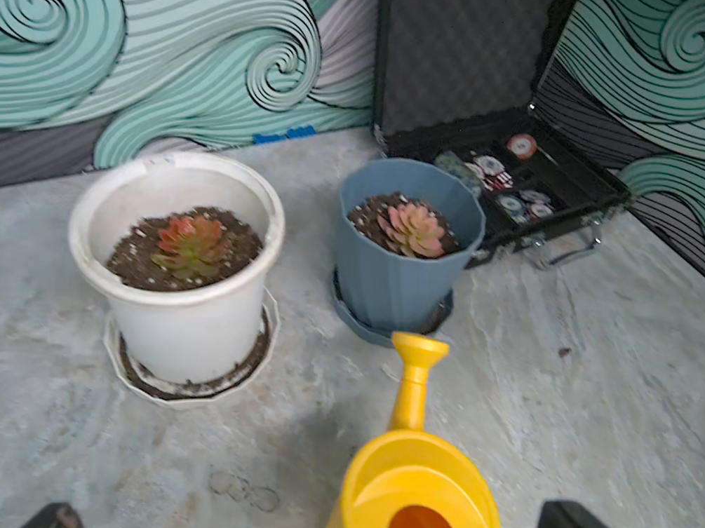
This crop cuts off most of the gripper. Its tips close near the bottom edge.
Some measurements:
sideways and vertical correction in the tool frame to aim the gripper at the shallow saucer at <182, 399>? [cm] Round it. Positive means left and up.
12, -21
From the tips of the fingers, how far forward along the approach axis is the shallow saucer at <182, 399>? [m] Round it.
0.26
